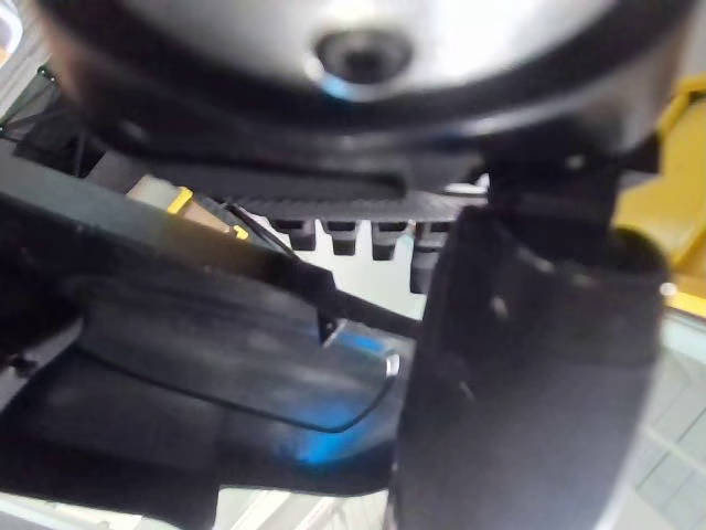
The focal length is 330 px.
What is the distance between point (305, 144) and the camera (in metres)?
0.048

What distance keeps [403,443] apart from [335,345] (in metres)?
0.108

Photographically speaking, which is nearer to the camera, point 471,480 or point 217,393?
point 471,480

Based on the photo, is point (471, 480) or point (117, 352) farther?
point (117, 352)

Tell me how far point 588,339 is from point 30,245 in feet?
0.620

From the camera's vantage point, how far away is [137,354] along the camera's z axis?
0.520 ft

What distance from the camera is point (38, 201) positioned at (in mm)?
107

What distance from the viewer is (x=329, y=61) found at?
0.041 m

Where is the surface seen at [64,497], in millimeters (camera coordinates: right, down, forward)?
(-151, 105, 161)

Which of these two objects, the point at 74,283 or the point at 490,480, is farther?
the point at 74,283

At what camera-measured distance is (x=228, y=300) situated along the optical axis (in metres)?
0.149

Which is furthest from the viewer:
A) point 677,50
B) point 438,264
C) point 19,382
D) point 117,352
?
point 117,352

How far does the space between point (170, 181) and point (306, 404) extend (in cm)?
15.5

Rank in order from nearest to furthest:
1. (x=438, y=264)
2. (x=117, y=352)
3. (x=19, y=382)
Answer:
(x=438, y=264) < (x=19, y=382) < (x=117, y=352)

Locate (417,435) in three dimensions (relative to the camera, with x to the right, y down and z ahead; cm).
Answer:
(0.9, 2.8, 6.1)

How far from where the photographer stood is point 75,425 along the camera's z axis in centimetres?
16.9

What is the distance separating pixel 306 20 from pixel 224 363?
16.0 cm

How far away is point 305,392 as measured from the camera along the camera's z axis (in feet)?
0.599

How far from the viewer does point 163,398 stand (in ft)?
0.558

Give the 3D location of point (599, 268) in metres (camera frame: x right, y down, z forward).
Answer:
(0.028, -0.002, 0.040)

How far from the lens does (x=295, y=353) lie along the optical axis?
0.171 m

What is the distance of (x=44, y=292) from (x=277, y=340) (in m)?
0.100

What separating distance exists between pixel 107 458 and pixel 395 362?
0.165m
